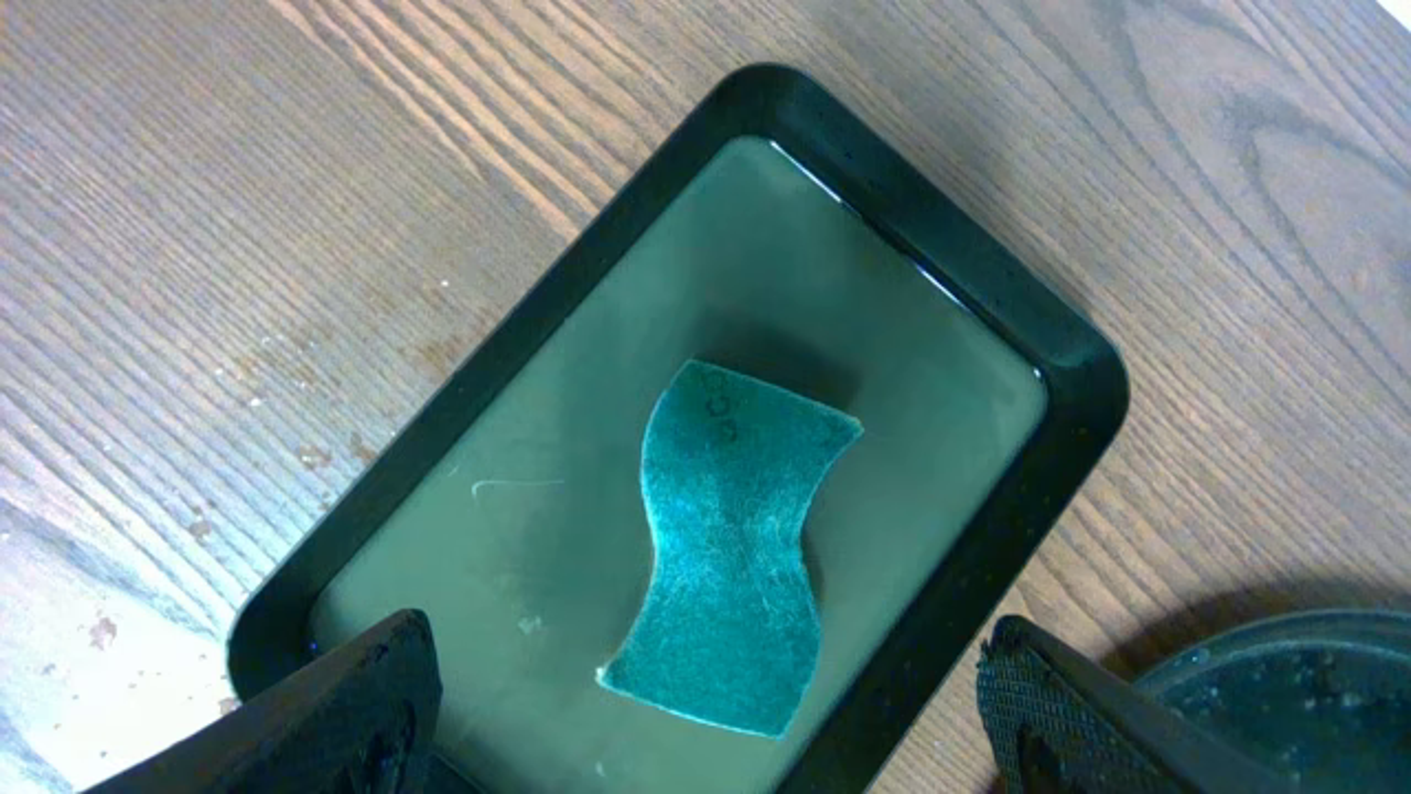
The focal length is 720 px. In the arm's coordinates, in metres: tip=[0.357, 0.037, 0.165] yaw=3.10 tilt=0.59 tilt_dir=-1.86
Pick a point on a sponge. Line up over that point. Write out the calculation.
Sponge: at (728, 550)
Spot straight below the gripper: (630, 542)
Error right in the picture ≈ 0.031 m
Error up in the picture ≈ 0.000 m
Picture right, in the arm's axes = (cos(yaw), sin(yaw)) = (cos(3.10), sin(3.10)) = (-0.999, 0.042)
Picture up, in the arm's axes = (-sin(yaw), cos(yaw)) = (-0.042, -0.999)
Move = error right × picture right + error up × picture up = 0.031 × (-0.999, 0.042) + 0.000 × (-0.042, -0.999) = (-0.031, 0.001) m
New position = tip + move = (0.357, 0.037) + (-0.031, 0.001) = (0.326, 0.038) m
Distance to move = √((-0.031)² + 0.001²) = 0.031 m
Lined up before moving (within 0.02 m)? 0.031 ≥ 0.02, so no
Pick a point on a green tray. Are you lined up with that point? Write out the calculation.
Green tray: at (1059, 378)
Spot straight below the gripper: (630, 542)
Error right in the picture ≈ 0.169 m
Error up in the picture ≈ 0.065 m
Picture right, in the arm's axes = (cos(yaw), sin(yaw)) = (cos(3.10), sin(3.10)) = (-0.999, 0.042)
Picture up, in the arm's axes = (-sin(yaw), cos(yaw)) = (-0.042, -0.999)
Move = error right × picture right + error up × picture up = 0.169 × (-0.999, 0.042) + 0.065 × (-0.042, -0.999) = (-0.172, -0.058) m
New position = tip + move = (0.357, 0.037) + (-0.172, -0.058) = (0.185, -0.021) m
Distance to move = √((-0.172)² + (-0.058)²) = 0.182 m
Lined up (within 0.02 m)? 0.182 ≥ 0.02, so no
